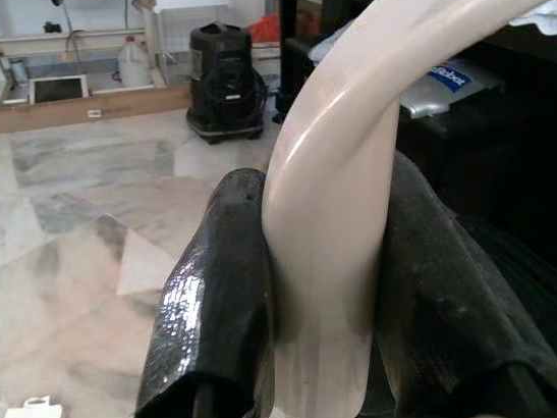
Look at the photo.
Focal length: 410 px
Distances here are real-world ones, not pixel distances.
The vector from the point at (x=311, y=267) to the point at (x=394, y=237) has a length of 1.4cm.
The vector from the point at (x=361, y=377) to the point at (x=146, y=222) has a length of 118.7cm.
The vector from the point at (x=111, y=219) to the point at (x=522, y=128) has a length of 108.4cm.
Of the point at (x=522, y=128) and the point at (x=394, y=237), the camera is closer to the point at (x=394, y=237).
The point at (x=146, y=222) sits 120.5cm from the camera.
Of the point at (x=111, y=219) and the point at (x=278, y=226), the one farther from the camera is the point at (x=111, y=219).
The point at (x=361, y=377) has a depth from the camera of 9.0cm.
